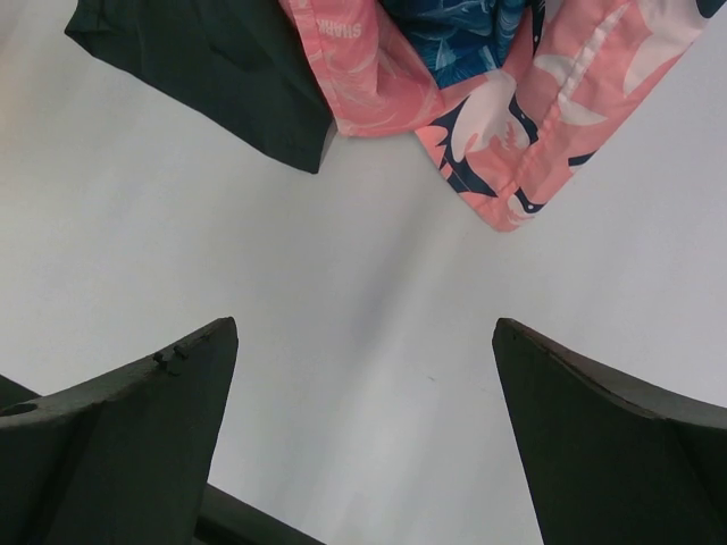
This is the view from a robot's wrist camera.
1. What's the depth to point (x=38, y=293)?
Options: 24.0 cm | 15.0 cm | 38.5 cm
38.5 cm
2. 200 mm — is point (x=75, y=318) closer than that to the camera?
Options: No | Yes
No
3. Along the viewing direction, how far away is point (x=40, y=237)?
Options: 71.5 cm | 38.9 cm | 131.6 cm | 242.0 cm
38.9 cm
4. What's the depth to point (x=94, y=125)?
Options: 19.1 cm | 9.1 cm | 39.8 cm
39.8 cm
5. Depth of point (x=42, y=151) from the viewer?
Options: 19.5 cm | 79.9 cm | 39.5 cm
39.5 cm
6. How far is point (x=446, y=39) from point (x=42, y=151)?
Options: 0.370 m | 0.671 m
0.370 m
